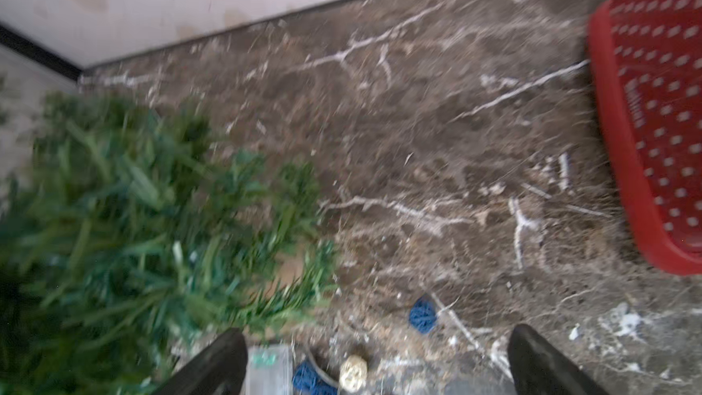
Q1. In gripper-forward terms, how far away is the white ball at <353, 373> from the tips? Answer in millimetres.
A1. Estimated 104 mm.

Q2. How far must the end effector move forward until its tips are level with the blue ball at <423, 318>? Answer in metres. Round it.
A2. Still 0.12 m.

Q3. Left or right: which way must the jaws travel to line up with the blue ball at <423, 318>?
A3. Right.

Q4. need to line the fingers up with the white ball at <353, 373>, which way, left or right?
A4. My answer: left.

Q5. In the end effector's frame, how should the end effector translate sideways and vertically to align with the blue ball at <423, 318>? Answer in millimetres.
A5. It's 44 mm to the right and 138 mm down.

